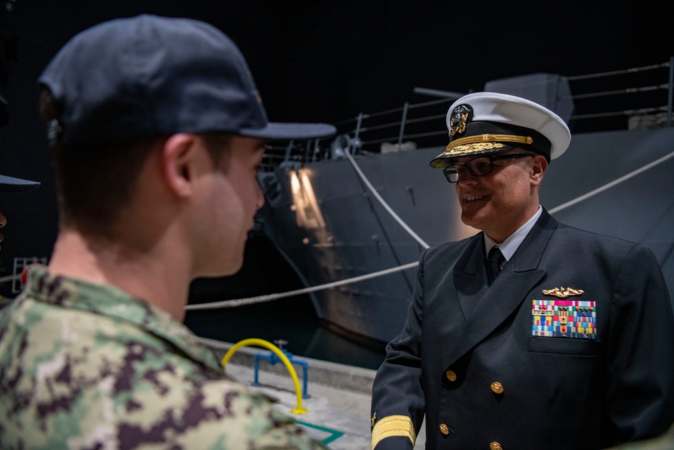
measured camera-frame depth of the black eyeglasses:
39 inches
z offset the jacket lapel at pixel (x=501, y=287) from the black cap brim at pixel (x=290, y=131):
13 inches
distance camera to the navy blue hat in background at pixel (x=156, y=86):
20 inches
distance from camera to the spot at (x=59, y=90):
21 inches
